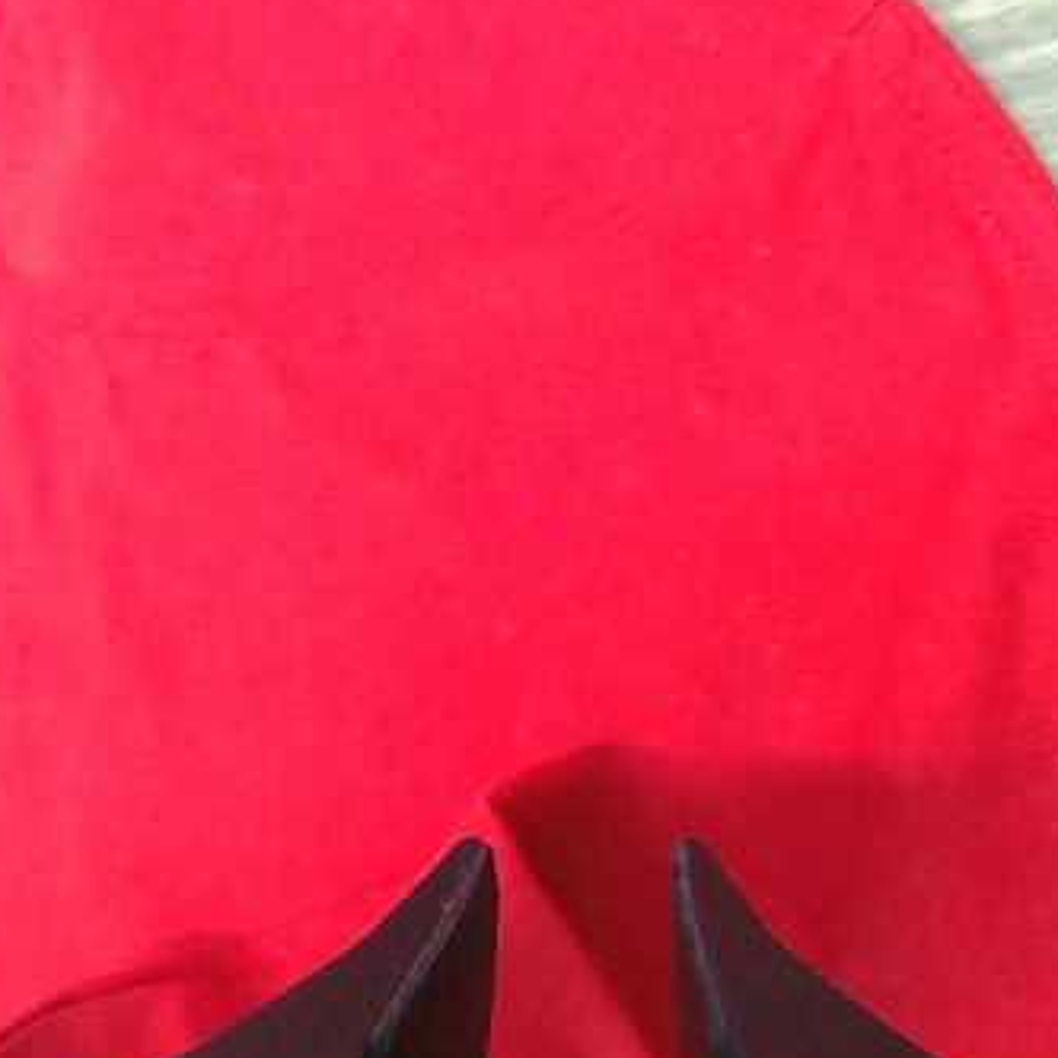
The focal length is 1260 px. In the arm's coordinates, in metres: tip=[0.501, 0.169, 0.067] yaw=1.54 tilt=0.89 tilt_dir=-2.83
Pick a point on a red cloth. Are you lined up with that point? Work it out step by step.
Red cloth: pixel (345, 399)
Where the gripper would land if lowered straight down: (699, 816)
Offset right in the picture: about -0.060 m
Offset up in the picture: about 0.067 m
Picture right, in the arm's axes = (cos(yaw), sin(yaw)) = (cos(1.54), sin(1.54)) = (0.031, 1.000)
Picture up, in the arm's axes = (-sin(yaw), cos(yaw)) = (-1.000, 0.031)
Move = offset right * picture right + offset up * picture up = -0.060 * (0.031, 1.000) + 0.067 * (-1.000, 0.031) = (-0.069, -0.058) m
Target = tip + move = (0.501, 0.169) + (-0.069, -0.058) = (0.432, 0.111) m
Distance to move = sqrt((-0.069)^2 + (-0.058)^2) = 0.090 m
Lined up (within 0.02 m)? 0.090 >= 0.02, so no
